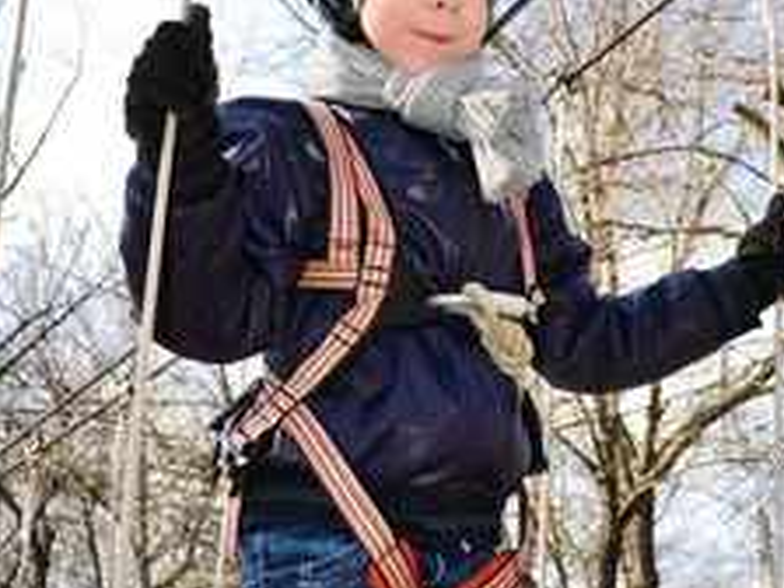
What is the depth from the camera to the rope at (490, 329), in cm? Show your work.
Edge pixels: (463, 287), (532, 382)
Real size across the line of sight ≈ 16.6 cm
Apparent size = √((532 - 463)² + (382 - 287)²) = 117 px
Focal length ≈ 1620 px
Distance = focal length · real size / apparent size = 1620 · 16.6 / 117 = 229.8 cm
